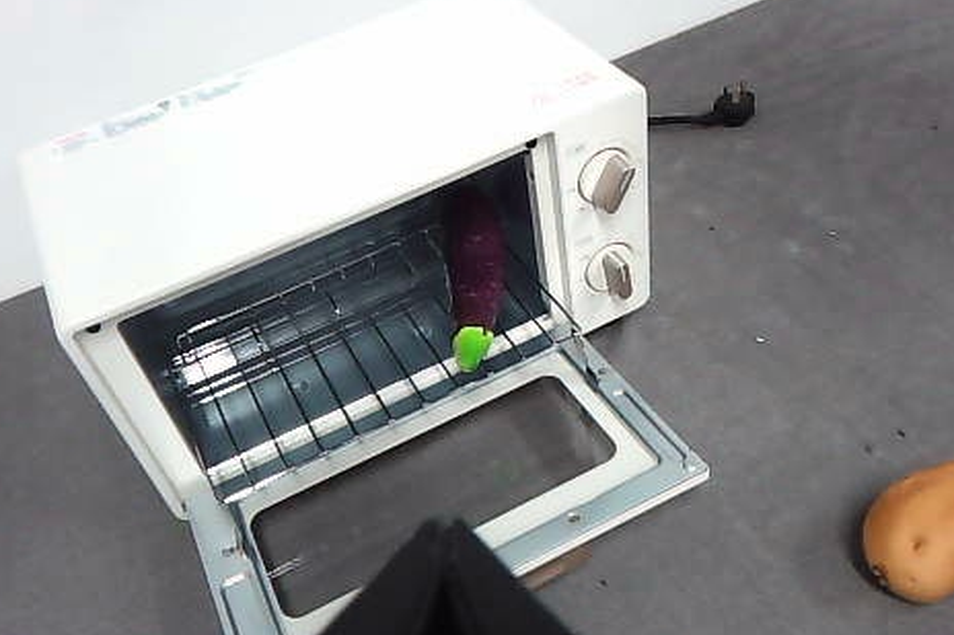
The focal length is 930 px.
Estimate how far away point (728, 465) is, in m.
0.60
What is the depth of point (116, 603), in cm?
61.0
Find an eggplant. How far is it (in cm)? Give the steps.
Position in the image: (475, 237)
Edge pixels: (449, 280), (505, 277)
Size in pixels = √((505 − 449)² + (280 − 277)²) = 56 px
Actual size ≈ 3.6 cm
Depth = focal length × actual size / size in pixels = 930 × 3.6 / 56 = 59.8 cm
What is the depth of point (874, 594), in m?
0.52
